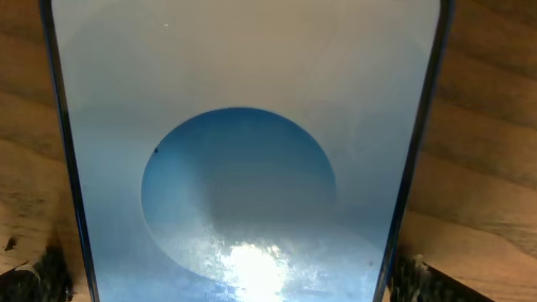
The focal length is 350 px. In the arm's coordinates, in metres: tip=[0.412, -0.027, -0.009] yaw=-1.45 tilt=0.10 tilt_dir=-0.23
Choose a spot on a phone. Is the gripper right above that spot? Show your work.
Phone: at (245, 72)
Where the gripper would land: (227, 278)
Gap right in the picture: about 0.002 m
Gap up in the picture: about 0.057 m
Picture right, in the arm's axes = (cos(yaw), sin(yaw)) = (cos(-1.45), sin(-1.45)) = (0.121, -0.993)
Picture up, in the arm's axes = (-sin(yaw), cos(yaw)) = (0.993, 0.121)
Move = gap right * picture right + gap up * picture up = 0.002 * (0.121, -0.993) + 0.057 * (0.993, 0.121) = (0.057, 0.005) m
Goal = tip + move = (0.412, -0.027) + (0.057, 0.005) = (0.469, -0.022) m
Distance to move = sqrt(0.057^2 + 0.005^2) = 0.057 m
Lined up (within 0.02 m)? 0.057 >= 0.02, so no
